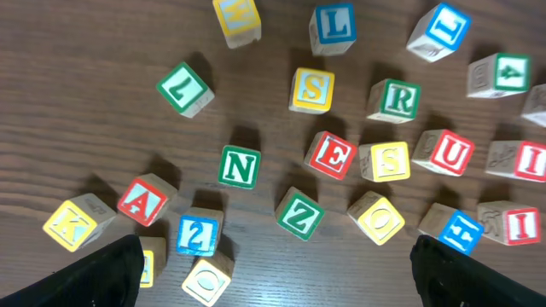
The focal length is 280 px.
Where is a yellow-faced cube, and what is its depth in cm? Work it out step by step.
Position in the image: (311, 94)
Endpoints: (292, 88), (332, 94)
Size in pixels = √((332 − 292)² + (94 − 88)²) = 40 px
Physical size ≈ 3.1 cm
Depth = focal length × physical size / size in pixels = 280 × 3.1 / 40 = 21.7 cm
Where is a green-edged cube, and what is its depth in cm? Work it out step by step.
Position in the image: (182, 88)
Endpoints: (171, 103), (200, 78)
Size in pixels = √((200 − 171)² + (103 − 78)²) = 38 px
Physical size ≈ 2.9 cm
Depth = focal length × physical size / size in pixels = 280 × 2.9 / 38 = 21.4 cm
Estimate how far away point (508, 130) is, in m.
0.26
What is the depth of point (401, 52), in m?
0.25
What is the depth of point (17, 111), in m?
0.23
